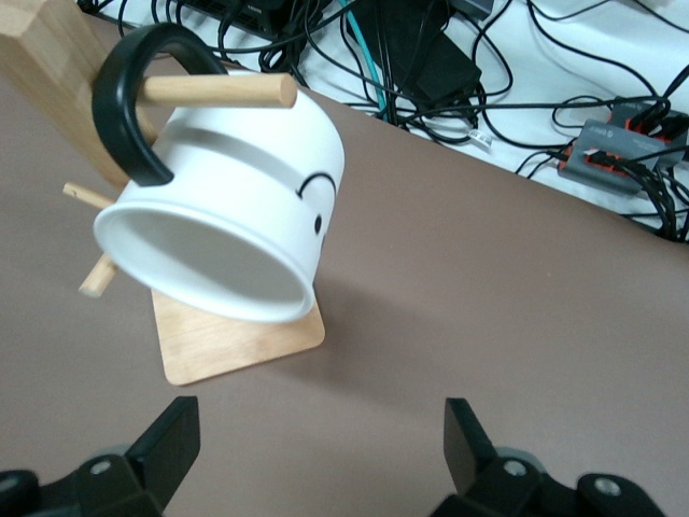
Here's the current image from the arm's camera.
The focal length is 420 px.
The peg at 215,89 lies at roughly 128mm from the camera.
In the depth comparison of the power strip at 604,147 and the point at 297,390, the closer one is the point at 297,390.
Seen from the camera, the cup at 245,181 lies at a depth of 149mm.
